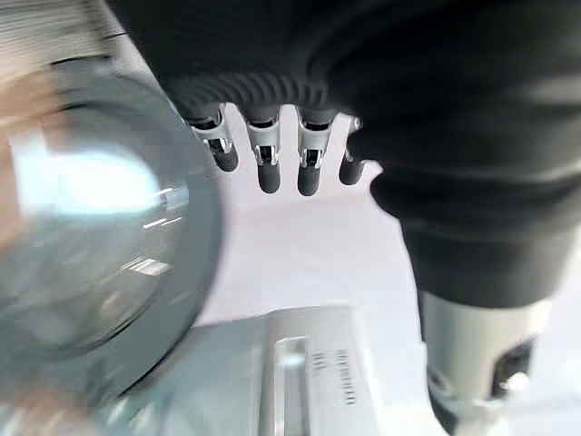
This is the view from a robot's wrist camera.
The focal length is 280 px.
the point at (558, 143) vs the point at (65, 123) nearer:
point at (558, 143)
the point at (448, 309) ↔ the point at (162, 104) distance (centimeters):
43.1
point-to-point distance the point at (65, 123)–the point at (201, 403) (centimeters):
39.8
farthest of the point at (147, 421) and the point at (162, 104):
point at (162, 104)
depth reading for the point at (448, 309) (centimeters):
7.4
